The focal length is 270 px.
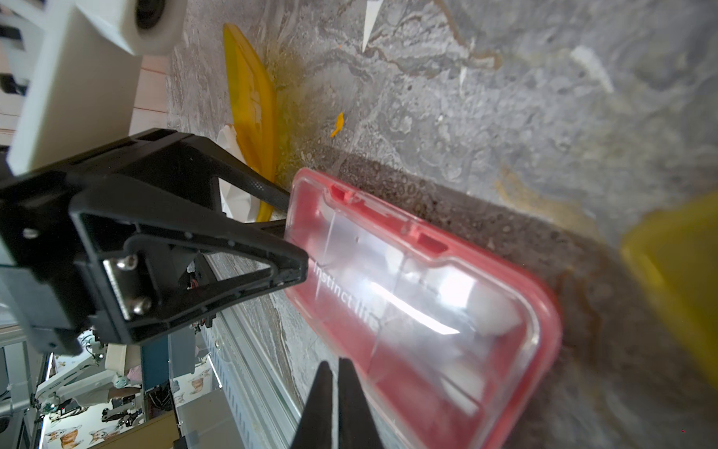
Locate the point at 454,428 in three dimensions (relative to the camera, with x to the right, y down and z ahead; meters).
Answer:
(0.030, 0.061, 0.088)

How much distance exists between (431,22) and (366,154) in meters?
0.050

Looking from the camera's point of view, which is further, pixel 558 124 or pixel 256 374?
pixel 256 374

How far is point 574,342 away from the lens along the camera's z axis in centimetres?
7.5

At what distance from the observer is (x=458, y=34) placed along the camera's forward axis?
90mm

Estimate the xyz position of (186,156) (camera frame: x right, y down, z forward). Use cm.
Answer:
(-9.3, -3.4, 13.5)

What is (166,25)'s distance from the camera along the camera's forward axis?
92 mm

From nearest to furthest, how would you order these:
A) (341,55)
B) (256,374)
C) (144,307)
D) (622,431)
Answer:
(622,431) < (144,307) < (341,55) < (256,374)

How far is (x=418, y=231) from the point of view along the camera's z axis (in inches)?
3.69

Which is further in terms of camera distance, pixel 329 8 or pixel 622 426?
pixel 329 8

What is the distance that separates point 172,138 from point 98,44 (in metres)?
0.048

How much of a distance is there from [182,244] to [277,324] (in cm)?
13.0

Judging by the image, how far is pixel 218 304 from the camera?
0.111 meters

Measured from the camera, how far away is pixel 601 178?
6.9 centimetres

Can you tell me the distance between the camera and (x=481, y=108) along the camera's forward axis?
87 mm

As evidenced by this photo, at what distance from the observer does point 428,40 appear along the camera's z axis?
0.321 ft

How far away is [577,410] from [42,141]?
18.3 centimetres

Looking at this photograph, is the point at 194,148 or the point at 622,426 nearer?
the point at 622,426

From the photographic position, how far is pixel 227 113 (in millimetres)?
248

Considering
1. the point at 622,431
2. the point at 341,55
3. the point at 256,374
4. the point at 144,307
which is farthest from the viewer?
the point at 256,374

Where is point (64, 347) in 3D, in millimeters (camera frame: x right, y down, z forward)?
(-112, 44, 91)

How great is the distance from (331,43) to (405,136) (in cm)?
6.7
